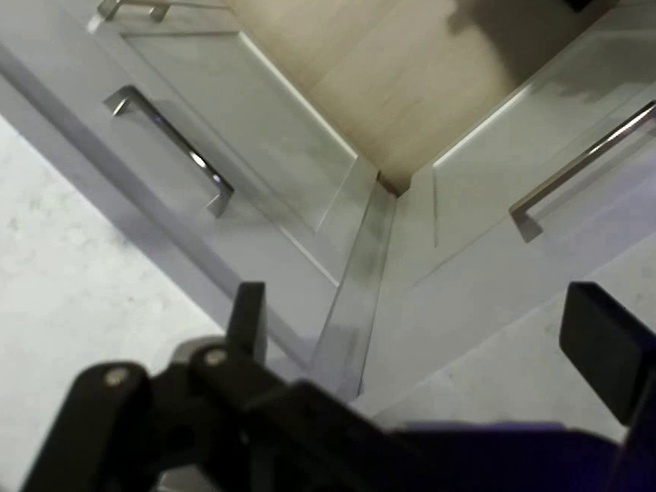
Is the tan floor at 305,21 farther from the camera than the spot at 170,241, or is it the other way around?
The tan floor at 305,21.

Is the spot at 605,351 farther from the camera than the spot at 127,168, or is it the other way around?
The spot at 127,168.

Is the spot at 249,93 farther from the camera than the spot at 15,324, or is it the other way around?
The spot at 249,93.

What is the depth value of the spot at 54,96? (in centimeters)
Approximately 44.9 centimeters.

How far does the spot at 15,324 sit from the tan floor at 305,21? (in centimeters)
Approximately 97.5 centimeters.

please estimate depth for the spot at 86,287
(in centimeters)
Approximately 39.3 centimeters.

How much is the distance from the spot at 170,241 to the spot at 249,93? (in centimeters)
Approximately 52.7 centimeters.

